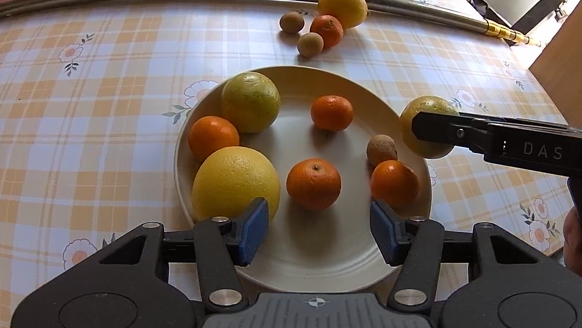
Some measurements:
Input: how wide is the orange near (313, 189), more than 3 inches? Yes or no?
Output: No.
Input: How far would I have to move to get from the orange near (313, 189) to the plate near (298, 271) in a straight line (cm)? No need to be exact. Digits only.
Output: 6
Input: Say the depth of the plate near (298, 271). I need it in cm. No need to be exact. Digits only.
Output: 19
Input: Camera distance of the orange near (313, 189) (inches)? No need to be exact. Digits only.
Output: 8
